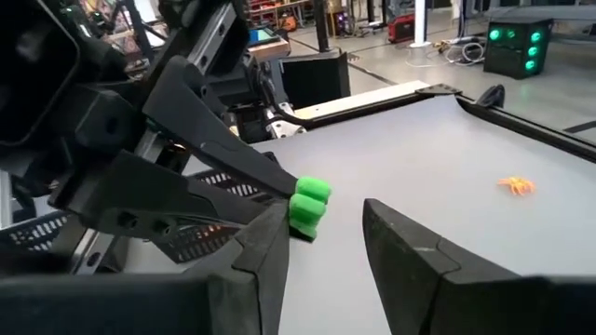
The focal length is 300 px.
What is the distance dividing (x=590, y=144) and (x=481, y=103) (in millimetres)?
159

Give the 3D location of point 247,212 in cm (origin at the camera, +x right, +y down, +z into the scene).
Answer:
(-2.1, 2.0, 12.8)

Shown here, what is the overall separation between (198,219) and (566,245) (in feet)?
1.00

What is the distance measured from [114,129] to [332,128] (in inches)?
17.98

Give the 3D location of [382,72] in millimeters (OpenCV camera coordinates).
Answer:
(1014, -1116, 3576)

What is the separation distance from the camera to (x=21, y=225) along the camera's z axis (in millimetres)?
362

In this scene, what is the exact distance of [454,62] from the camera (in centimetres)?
340.4

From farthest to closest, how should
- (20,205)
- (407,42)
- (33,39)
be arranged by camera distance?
1. (407,42)
2. (20,205)
3. (33,39)

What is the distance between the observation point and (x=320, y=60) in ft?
7.58

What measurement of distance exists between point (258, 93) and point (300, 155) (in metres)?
0.12

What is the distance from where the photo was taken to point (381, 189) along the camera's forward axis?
1.216 ft

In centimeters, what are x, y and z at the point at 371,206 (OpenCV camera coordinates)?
(2.4, 1.3, 9.8)

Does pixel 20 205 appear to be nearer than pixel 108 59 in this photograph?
No

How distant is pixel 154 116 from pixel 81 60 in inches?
1.39

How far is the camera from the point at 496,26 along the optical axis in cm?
283.1

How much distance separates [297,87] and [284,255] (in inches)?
94.64

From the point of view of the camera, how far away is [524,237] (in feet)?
0.89

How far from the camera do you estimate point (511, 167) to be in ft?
1.17

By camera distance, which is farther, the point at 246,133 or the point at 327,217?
the point at 246,133

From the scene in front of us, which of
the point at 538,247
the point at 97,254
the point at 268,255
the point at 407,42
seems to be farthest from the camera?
the point at 407,42

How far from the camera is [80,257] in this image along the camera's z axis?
117 millimetres

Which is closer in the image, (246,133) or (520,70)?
(246,133)

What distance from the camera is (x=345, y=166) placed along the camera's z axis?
43.3cm
